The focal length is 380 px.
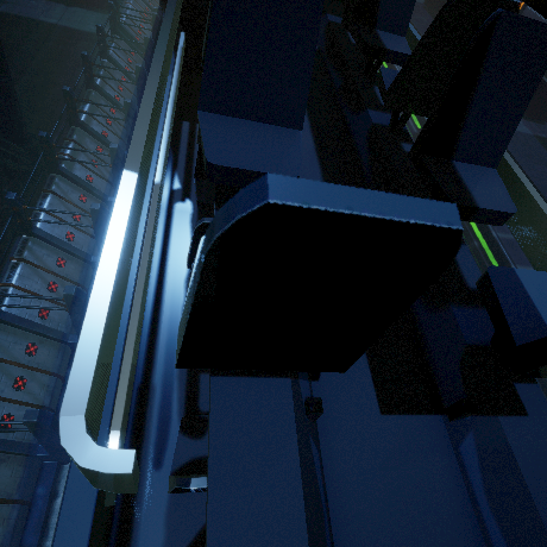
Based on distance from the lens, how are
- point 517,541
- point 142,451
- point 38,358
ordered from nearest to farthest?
point 517,541 → point 142,451 → point 38,358

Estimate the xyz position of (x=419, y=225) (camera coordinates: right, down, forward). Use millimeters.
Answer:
(218, -70, 567)

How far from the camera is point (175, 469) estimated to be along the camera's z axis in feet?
8.11

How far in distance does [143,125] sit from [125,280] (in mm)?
760

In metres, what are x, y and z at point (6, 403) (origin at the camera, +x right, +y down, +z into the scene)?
(-2.49, 1.23, 3.58)

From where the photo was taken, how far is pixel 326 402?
61.7 inches

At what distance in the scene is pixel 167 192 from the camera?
4.77m

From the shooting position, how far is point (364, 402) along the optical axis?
1.61 meters

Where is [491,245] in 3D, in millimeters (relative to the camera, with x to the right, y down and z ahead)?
(5475, -677, 9401)

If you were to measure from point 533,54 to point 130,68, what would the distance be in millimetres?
8251

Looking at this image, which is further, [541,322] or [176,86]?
[176,86]

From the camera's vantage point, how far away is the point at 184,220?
4.52 metres

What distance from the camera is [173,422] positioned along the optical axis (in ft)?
9.87

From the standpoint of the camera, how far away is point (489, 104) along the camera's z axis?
203 cm

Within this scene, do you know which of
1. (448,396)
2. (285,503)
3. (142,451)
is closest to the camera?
(285,503)

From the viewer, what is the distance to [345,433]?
150cm

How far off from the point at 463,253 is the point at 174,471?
228 cm

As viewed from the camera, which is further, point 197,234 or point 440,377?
point 197,234

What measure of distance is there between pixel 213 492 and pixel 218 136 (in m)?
1.45

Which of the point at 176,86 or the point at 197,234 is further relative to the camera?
the point at 176,86

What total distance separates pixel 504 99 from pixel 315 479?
2.09 m

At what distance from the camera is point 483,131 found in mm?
2111

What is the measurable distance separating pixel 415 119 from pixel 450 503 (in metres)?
14.2
